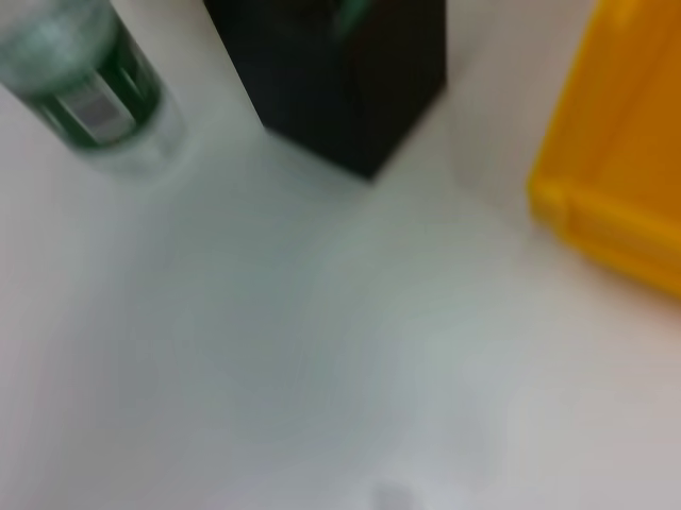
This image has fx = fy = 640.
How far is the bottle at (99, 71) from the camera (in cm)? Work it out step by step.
Real size ≈ 5.3 cm
Edges: (35, 114), (138, 46)
Apparent size = √((138 - 35)² + (114 - 46)²) = 123 px
Depth = focal length × real size / apparent size = 640 × 5.3 / 123 = 27.6 cm
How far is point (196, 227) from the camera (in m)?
0.32
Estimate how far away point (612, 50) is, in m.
0.22
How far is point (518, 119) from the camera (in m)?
0.32
